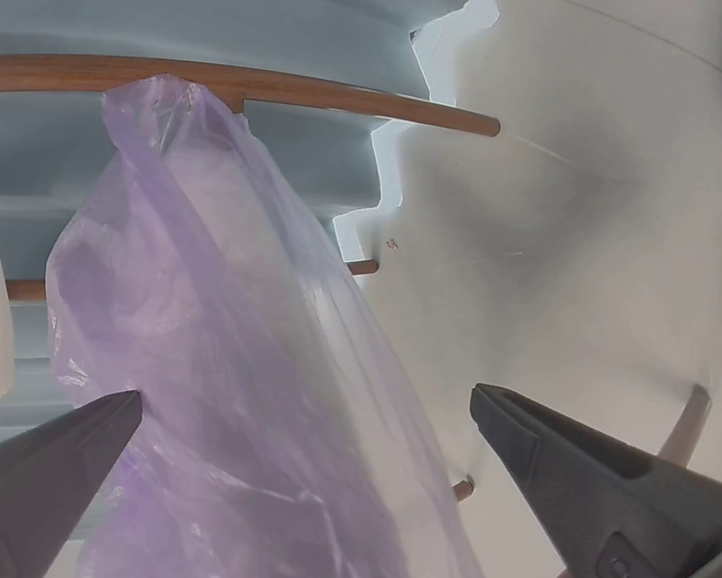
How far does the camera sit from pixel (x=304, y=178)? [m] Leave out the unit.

0.555

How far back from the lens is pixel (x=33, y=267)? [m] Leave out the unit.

0.382

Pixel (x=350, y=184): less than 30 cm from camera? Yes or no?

No

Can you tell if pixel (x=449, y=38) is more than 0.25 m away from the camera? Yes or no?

Yes

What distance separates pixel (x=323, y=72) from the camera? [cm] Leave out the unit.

40.3

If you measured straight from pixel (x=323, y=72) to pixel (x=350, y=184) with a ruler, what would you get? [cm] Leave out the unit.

22.3

